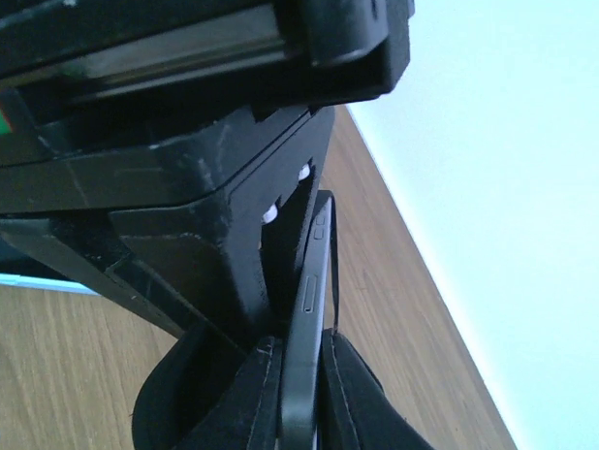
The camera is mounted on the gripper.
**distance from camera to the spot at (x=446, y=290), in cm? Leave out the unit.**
49.5

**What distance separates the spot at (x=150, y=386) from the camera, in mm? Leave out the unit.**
97

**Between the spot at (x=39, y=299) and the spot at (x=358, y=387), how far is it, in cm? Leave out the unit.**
21.4

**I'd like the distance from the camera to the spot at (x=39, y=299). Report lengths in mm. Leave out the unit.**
211

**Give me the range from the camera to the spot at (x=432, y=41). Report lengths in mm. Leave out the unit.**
495

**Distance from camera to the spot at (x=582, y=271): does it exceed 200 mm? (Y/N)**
Y

